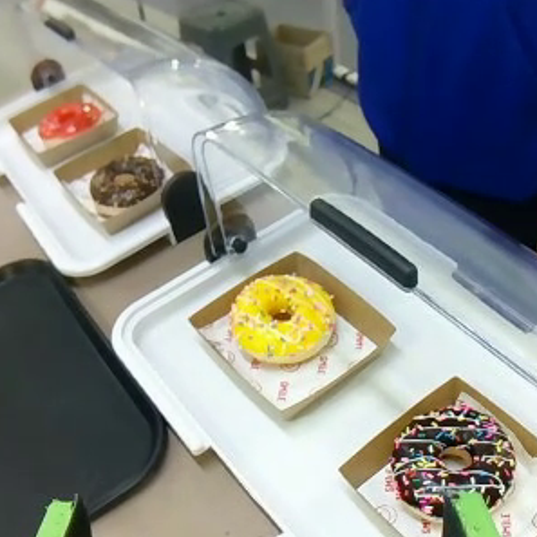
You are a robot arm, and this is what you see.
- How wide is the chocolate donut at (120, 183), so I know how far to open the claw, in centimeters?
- 9.2 cm.
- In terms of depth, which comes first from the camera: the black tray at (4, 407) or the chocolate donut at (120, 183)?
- The black tray.
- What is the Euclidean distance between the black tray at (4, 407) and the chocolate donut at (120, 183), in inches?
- 12.0 in.
